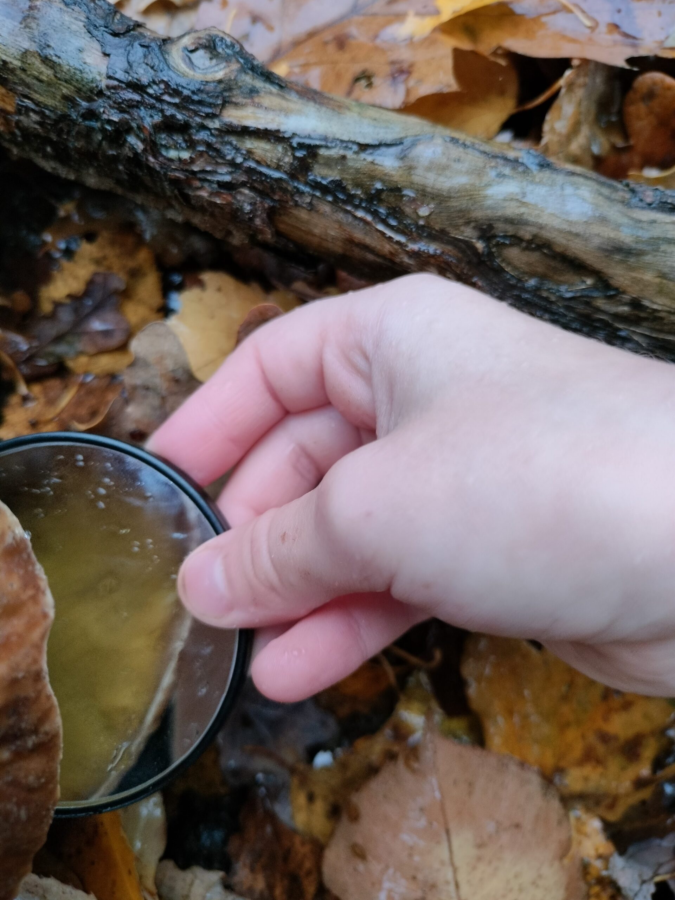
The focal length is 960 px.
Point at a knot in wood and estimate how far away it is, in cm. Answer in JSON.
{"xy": [203, 55], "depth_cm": 30.7}
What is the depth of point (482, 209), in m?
0.306
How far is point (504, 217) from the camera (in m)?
0.305
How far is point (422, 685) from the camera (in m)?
0.352
